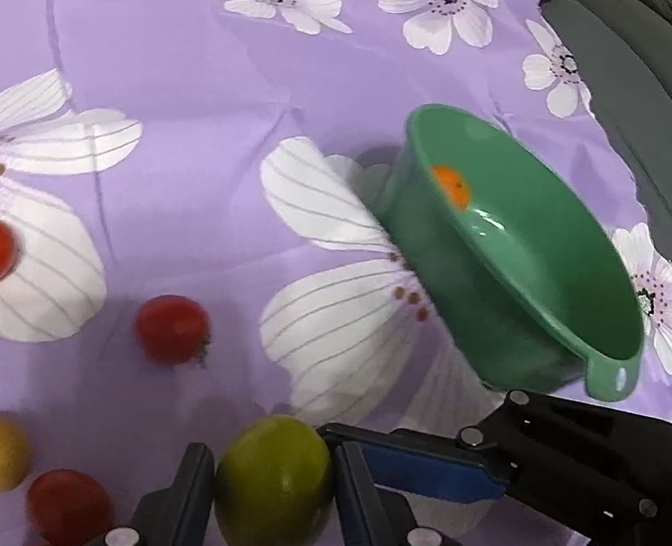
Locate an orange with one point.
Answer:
(450,187)

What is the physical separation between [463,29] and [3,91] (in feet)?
2.25

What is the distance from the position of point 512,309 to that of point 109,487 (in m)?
0.18

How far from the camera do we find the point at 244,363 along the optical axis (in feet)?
0.59

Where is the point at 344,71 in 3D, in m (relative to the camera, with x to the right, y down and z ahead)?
(0.014, -0.210, 0.420)

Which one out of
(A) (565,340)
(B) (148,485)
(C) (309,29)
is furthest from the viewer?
(C) (309,29)

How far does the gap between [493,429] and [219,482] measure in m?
0.09

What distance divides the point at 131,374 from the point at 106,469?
3.9cm

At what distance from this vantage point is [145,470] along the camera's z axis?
0.13 m

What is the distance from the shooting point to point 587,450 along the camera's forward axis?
0.422 feet

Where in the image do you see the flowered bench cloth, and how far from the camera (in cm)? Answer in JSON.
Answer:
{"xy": [150, 94], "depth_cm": 24.3}

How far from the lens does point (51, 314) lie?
15.1 centimetres

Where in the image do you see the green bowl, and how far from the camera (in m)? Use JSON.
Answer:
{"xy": [593, 280], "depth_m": 0.294}

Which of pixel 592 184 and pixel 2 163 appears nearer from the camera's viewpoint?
pixel 2 163

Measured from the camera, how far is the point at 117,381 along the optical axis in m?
0.15

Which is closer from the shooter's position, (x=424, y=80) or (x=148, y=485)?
(x=148, y=485)

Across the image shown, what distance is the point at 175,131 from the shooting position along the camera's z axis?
21.2 centimetres

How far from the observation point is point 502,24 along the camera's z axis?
64.7 centimetres

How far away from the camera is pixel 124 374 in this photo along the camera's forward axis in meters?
0.15

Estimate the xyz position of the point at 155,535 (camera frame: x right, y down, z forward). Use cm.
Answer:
(-3.4, 5.0, 6.8)
